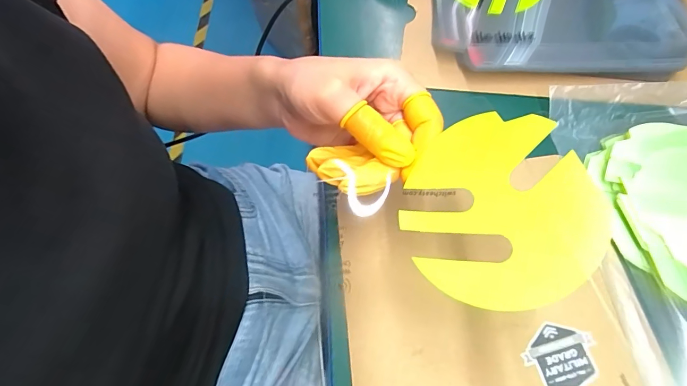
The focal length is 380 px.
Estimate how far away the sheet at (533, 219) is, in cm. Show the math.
Edge pixels: (398, 212), (610, 211)
Real span: about 10.2 cm
Apparent span = sqrt((610 - 398)^2 + (212 - 211)^2) = 212 px
Depth = focal length * real span / apparent span = 380 * 10.2 / 212 = 18.3 cm
